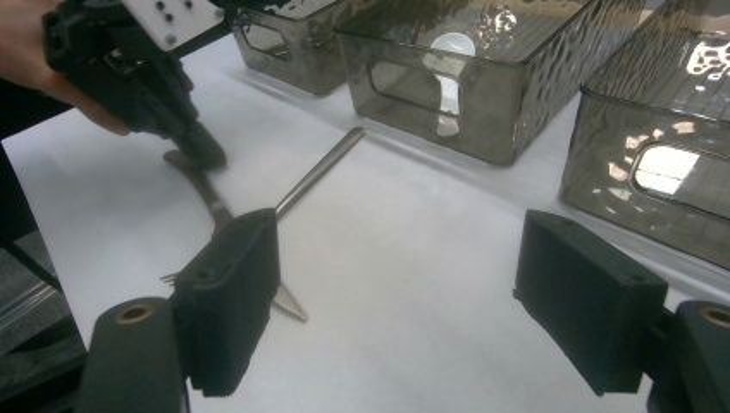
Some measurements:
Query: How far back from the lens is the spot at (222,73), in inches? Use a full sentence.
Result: The camera sees the spot at (222,73) at a depth of 17.8 in.
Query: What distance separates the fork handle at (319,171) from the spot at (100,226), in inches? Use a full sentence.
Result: The real-world distance between the fork handle at (319,171) and the spot at (100,226) is approximately 7.1 in.
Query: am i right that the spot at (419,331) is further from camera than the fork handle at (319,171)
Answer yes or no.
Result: No
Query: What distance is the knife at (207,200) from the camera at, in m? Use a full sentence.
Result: Looking through the camera, the knife at (207,200) is about 0.293 m away.
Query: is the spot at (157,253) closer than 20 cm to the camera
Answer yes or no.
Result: No
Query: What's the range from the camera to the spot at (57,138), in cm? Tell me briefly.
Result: The spot at (57,138) is at a depth of 41.0 cm.
